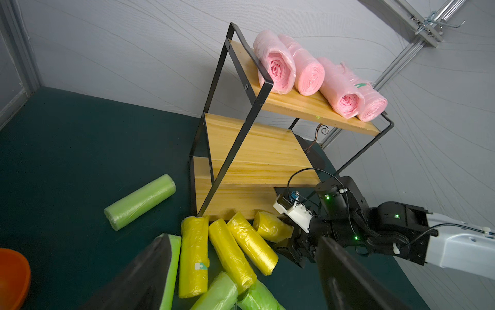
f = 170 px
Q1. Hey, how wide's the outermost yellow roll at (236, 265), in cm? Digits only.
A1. 4.7

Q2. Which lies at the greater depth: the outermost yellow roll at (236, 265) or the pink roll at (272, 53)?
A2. outermost yellow roll

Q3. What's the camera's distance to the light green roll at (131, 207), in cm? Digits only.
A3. 35.6

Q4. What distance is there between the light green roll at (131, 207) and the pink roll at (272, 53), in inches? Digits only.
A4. 14.8

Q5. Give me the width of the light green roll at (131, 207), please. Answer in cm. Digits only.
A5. 4.8

